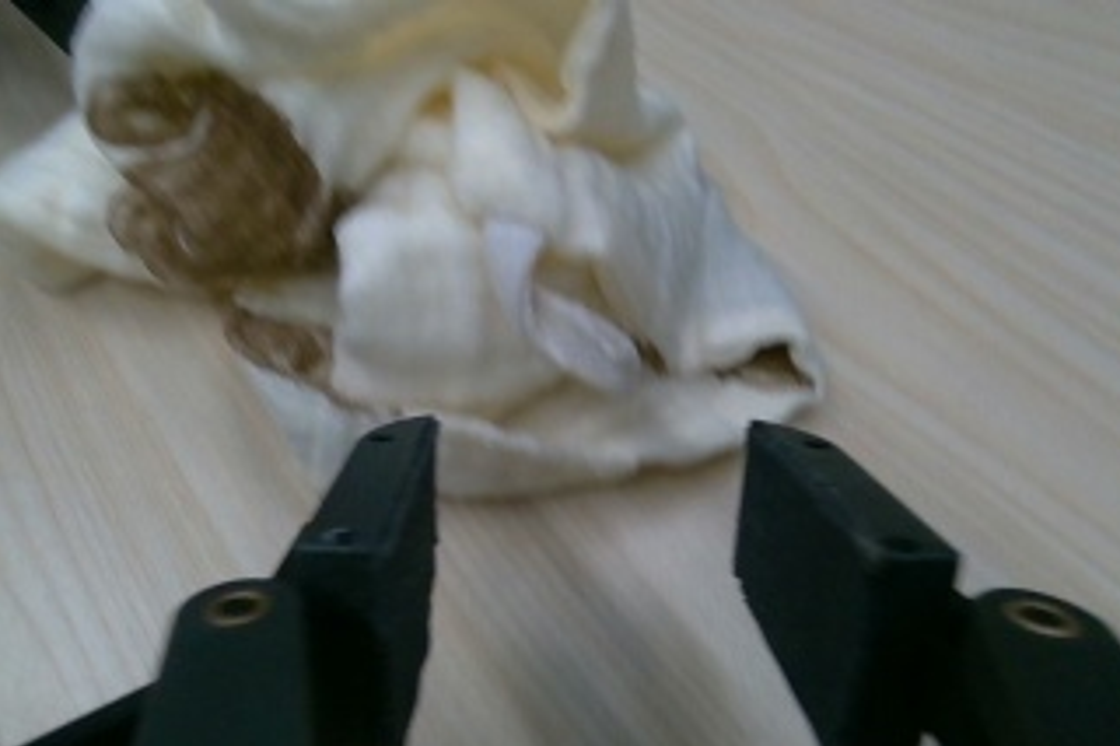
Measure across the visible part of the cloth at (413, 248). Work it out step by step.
Actual size ≈ 16.5 cm
Edge pixels: (12, 248), (754, 248)
Size in pixels = 754 - 12 = 742 px
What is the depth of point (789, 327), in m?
0.144
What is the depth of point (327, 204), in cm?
14.1
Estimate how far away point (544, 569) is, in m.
0.133
